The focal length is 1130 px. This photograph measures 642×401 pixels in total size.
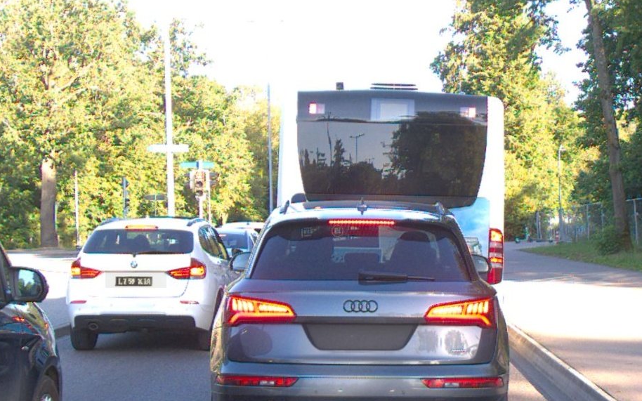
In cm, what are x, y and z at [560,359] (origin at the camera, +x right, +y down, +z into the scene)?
(241, 153, 1126)

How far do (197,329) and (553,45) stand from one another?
33.2m

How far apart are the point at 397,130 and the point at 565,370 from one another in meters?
3.13

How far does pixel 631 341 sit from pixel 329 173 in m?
3.83

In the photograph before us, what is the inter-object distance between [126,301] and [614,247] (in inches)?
1106

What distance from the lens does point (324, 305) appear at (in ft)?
21.5

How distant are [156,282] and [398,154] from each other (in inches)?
125

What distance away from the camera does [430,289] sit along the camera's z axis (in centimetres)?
658

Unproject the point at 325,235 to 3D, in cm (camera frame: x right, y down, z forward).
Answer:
(3, 20, 684)

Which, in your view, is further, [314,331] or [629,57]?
[629,57]

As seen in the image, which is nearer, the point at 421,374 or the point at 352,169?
the point at 421,374

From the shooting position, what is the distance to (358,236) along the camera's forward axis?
23.0 ft

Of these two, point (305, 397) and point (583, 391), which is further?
point (583, 391)

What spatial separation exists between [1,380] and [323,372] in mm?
1840

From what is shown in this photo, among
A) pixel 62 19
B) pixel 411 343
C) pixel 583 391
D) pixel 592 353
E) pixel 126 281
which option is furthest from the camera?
pixel 62 19

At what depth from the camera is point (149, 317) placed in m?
13.1

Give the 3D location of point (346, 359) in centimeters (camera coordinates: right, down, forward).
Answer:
(15, 88, 654)

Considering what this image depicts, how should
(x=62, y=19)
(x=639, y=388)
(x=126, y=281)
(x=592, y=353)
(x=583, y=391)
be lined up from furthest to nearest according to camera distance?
1. (x=62, y=19)
2. (x=126, y=281)
3. (x=592, y=353)
4. (x=583, y=391)
5. (x=639, y=388)

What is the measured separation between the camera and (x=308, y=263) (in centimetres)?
665

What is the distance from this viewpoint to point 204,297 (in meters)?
13.2

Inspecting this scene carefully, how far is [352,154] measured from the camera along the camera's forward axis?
12.3 metres

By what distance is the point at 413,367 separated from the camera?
649 centimetres

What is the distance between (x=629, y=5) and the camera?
128 ft
